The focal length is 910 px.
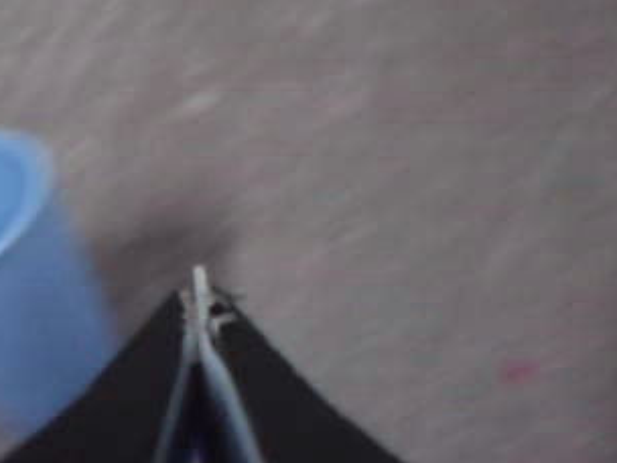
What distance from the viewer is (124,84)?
20.80 inches

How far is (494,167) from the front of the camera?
0.411m

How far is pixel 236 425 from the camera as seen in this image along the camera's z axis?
95 millimetres

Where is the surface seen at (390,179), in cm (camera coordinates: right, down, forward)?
(3.7, -2.4, 42.1)

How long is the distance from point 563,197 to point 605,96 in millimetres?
64

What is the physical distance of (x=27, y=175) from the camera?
33.1 centimetres

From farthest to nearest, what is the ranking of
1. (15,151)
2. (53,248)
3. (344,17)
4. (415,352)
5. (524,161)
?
(344,17), (524,161), (415,352), (15,151), (53,248)

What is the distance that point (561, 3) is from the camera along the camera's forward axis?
477 millimetres

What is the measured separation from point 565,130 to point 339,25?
155 millimetres

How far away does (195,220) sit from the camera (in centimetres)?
43.3

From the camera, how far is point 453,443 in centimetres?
32.7

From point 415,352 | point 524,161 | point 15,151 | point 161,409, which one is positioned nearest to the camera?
point 161,409

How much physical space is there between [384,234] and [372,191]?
0.027m

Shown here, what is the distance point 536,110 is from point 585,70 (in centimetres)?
3.3

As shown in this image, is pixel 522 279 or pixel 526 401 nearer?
pixel 526 401

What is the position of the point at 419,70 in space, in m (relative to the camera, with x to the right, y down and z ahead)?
(0.056, -0.082, 0.469)

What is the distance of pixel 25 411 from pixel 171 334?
250 mm

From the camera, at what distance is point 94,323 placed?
0.338 meters

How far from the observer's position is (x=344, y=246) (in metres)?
0.400

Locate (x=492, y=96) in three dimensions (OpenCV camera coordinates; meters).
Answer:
(0.086, -0.064, 0.443)

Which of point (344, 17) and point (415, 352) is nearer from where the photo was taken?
point (415, 352)

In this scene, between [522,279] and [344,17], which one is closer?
[522,279]

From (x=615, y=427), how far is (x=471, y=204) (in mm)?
113
